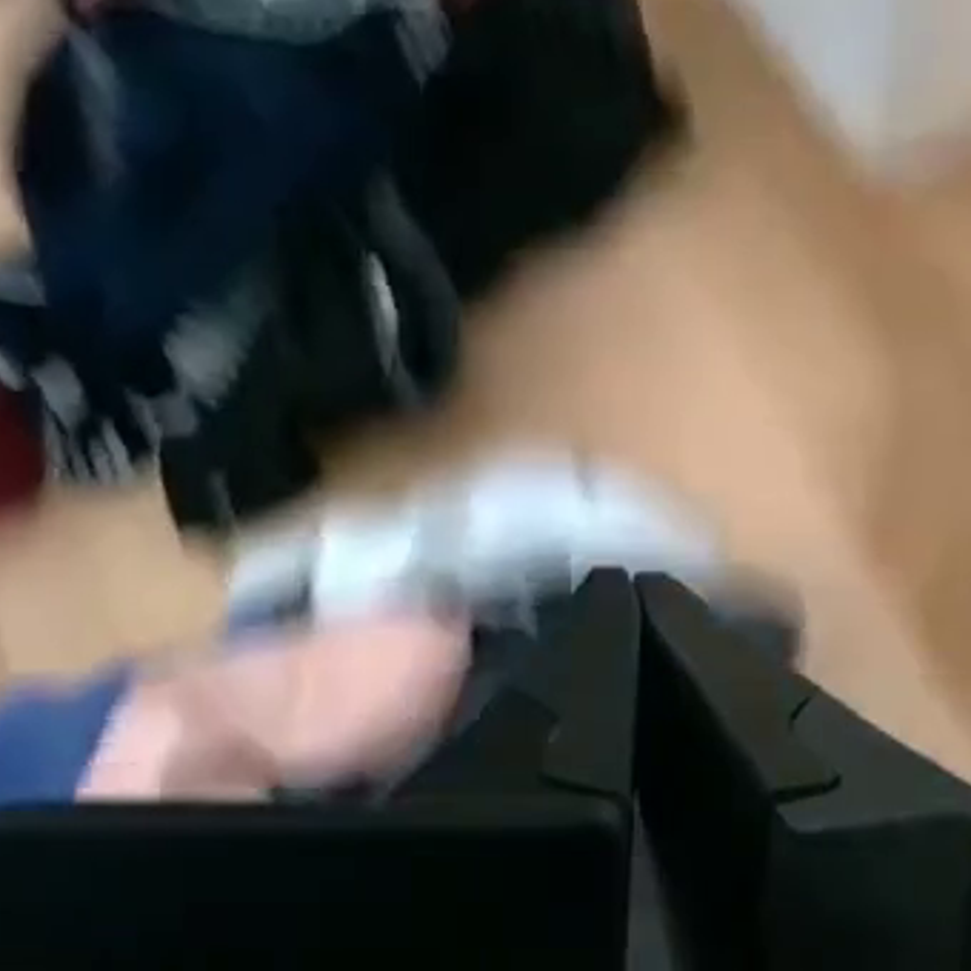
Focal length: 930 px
Give the lateral move that would center the gripper on the grey garment at (241, 15). In meters, please. No need to be exact. Reply in plain English. About 0.13 m left.
Vertical misalignment, gripper frame, to the grey garment at (241, 15): how much and which way (meters)? No need to be exact. Reply in plain English. Moving 0.09 m up aligns it.
How far forward of the tool tip is the grey garment at (241, 15), along the tool axis (meters)? No need to be exact. Reply in plain English. Approx. 0.30 m.
